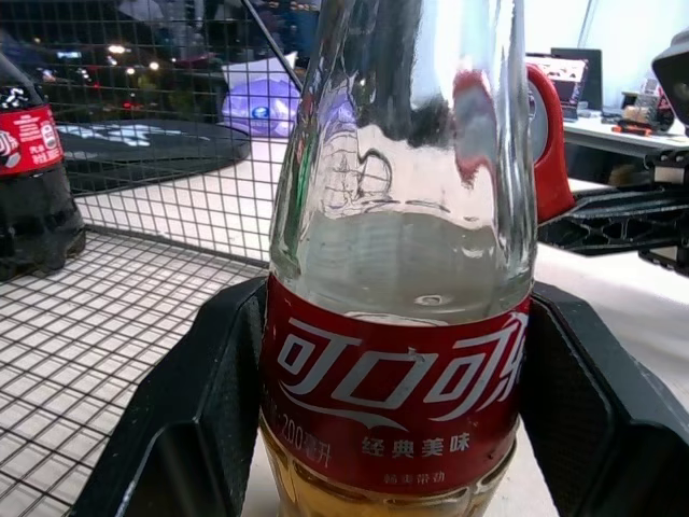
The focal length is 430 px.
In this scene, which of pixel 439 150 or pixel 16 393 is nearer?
pixel 439 150

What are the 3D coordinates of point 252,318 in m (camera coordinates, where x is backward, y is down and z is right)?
(-0.078, 0.010, -0.017)

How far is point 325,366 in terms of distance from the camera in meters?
0.065

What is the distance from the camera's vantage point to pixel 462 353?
0.064 metres

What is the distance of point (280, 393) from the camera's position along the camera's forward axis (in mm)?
73

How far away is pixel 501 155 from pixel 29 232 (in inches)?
11.19

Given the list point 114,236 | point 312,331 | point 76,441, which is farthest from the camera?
point 114,236

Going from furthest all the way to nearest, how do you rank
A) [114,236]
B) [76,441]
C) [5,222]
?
1. [114,236]
2. [5,222]
3. [76,441]

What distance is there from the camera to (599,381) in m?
0.060

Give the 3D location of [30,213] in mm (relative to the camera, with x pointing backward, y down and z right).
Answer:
(-248, -28, -188)

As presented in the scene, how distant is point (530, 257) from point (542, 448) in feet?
0.111

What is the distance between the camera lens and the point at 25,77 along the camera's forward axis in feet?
0.784

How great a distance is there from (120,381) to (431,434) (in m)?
0.170

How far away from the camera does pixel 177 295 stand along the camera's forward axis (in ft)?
0.846

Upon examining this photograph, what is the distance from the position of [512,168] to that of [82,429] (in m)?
0.180

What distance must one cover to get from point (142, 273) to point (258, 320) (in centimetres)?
23.2

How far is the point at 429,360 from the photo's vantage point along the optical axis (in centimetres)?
6.3

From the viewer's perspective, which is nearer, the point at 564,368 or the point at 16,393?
the point at 564,368

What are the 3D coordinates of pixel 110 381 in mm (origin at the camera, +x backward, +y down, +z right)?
(-188, 54, -106)

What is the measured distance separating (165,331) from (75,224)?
12.0 cm

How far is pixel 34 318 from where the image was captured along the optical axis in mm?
228

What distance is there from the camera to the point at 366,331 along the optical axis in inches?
2.47

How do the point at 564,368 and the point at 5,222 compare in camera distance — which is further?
the point at 5,222
